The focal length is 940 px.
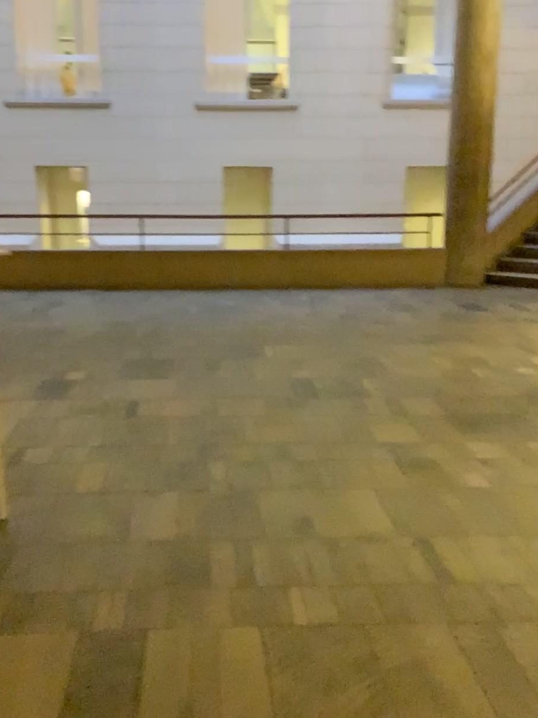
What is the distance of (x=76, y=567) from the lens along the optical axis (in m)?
3.61

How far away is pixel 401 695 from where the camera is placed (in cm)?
278

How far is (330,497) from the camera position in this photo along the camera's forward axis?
4.40 meters

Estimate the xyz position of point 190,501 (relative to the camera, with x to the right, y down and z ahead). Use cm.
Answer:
(-36, 65, 431)

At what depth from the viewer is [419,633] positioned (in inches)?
124

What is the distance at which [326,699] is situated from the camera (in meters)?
2.76

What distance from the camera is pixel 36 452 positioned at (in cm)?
494

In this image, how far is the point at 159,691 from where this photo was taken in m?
2.79

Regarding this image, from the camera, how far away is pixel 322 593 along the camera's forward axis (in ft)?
11.3

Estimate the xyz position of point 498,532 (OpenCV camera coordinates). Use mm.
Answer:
(975, 738, 4018)

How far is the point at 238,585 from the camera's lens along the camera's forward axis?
3.50 m
